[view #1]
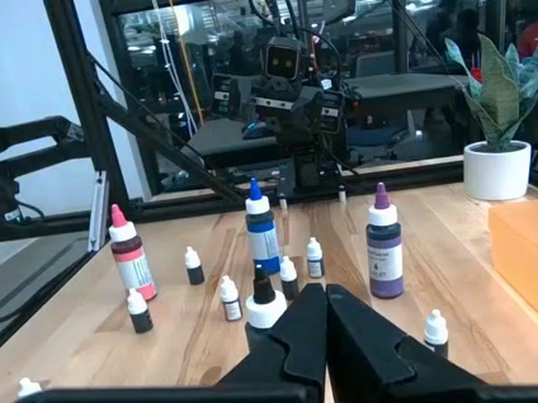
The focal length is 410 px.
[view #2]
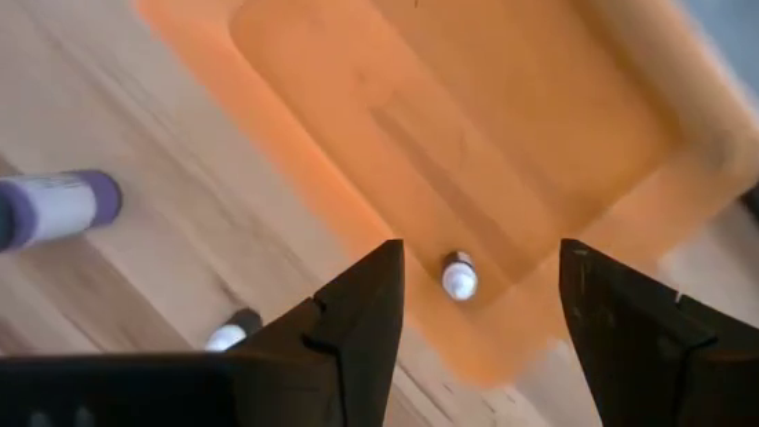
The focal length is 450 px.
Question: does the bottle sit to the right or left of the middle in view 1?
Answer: right

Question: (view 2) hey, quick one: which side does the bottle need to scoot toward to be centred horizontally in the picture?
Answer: right

